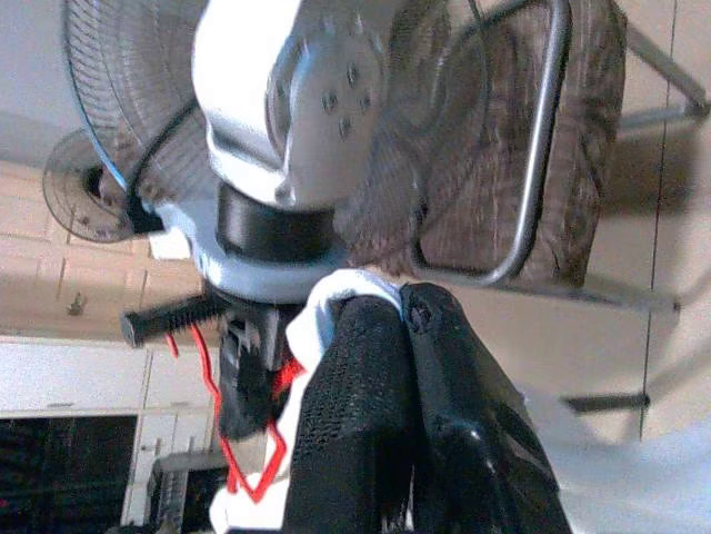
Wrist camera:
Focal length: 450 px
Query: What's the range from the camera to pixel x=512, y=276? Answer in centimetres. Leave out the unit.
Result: 57.9
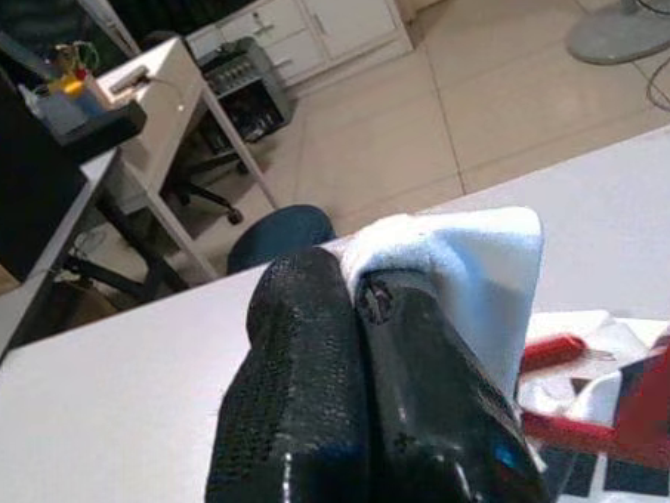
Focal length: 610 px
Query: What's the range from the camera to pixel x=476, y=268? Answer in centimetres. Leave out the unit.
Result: 9.1
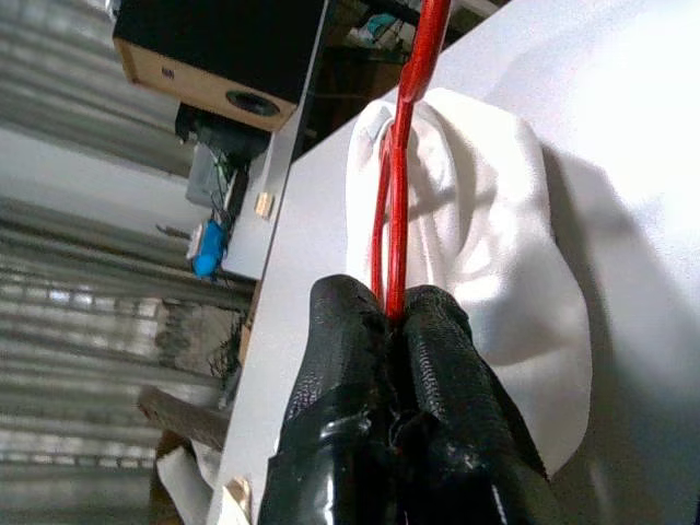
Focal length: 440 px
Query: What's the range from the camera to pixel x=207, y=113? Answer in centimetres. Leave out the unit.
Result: 110.3
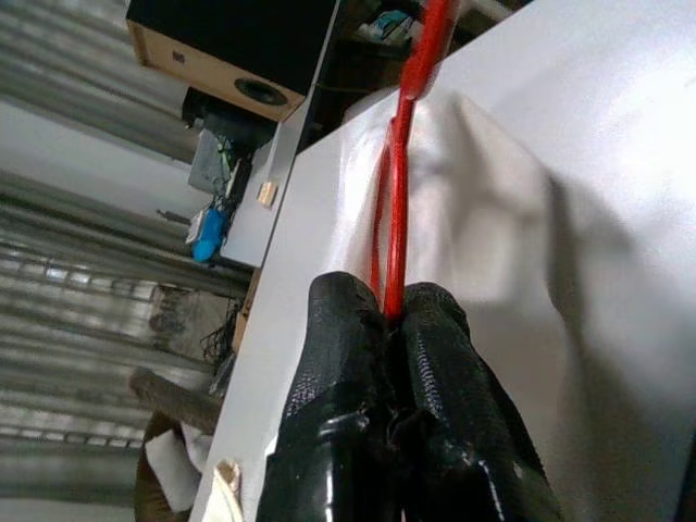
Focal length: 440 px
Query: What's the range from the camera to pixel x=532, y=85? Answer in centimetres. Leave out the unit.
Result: 25.8
